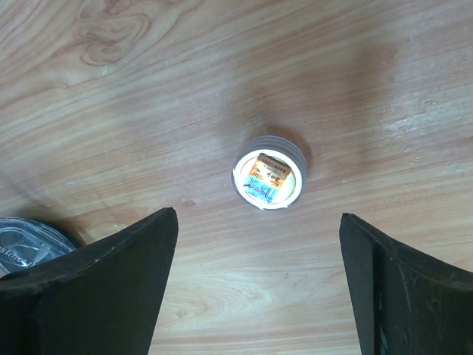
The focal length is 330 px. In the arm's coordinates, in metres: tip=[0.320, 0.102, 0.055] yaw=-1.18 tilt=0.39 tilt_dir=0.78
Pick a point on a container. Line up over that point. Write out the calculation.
Container: pixel (269, 166)
Spot straight below the gripper: (266, 187)
Error right in the picture ≈ 0.002 m
Error up in the picture ≈ 0.013 m
Picture right, in the arm's axes = (cos(yaw), sin(yaw)) = (cos(-1.18), sin(-1.18)) = (0.381, -0.925)
Picture up, in the arm's axes = (-sin(yaw), cos(yaw)) = (0.925, 0.381)
Move = error right × picture right + error up × picture up = 0.002 × (0.381, -0.925) + 0.013 × (0.925, 0.381) = (0.013, 0.003) m
Goal = tip + move = (0.320, 0.102) + (0.013, 0.003) = (0.333, 0.105) m
Length of the move = √(0.013² + 0.003²) = 0.013 m
Already lined up (within 0.02 m)? 0.013 < 0.02, so yes
